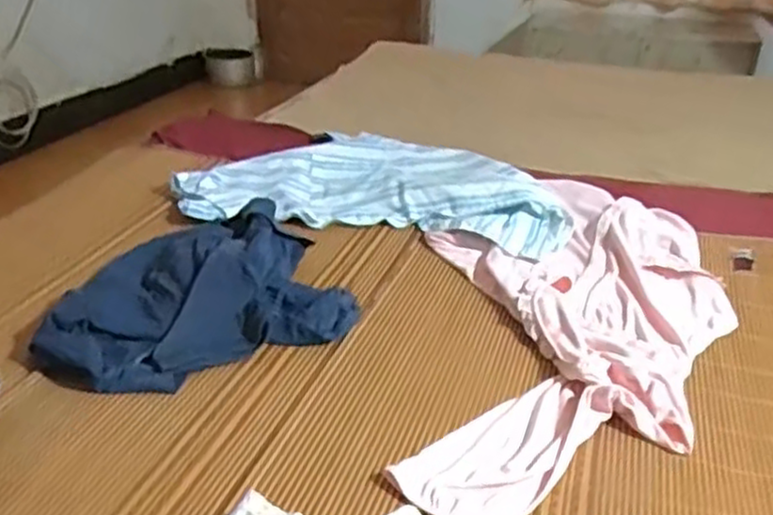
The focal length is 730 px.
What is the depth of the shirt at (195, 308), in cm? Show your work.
Opposite edges: (30, 339), (311, 245)
Physical size ≈ 35.6 cm
Apparent size = √((311 − 30)² + (339 − 245)²) = 296 px
Distance = focal length × physical size / apparent size = 730 × 35.6 / 296 = 87.8 cm
